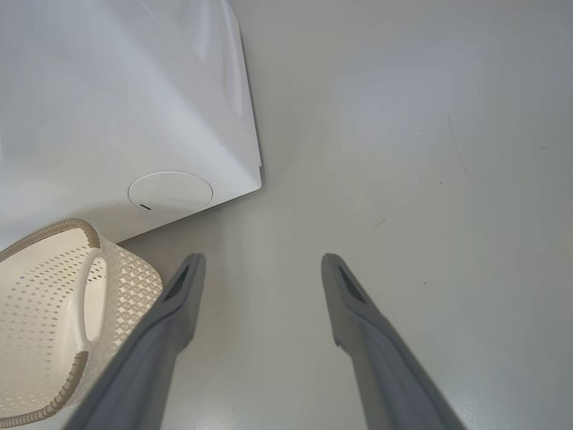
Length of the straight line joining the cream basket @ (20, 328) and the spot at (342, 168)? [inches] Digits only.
21.4
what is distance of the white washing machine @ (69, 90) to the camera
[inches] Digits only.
8.4
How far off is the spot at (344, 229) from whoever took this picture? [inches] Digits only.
14.2
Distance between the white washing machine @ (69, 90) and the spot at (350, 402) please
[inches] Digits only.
15.0
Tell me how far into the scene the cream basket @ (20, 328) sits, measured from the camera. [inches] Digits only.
15.8
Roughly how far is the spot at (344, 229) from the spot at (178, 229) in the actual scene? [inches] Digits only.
10.5
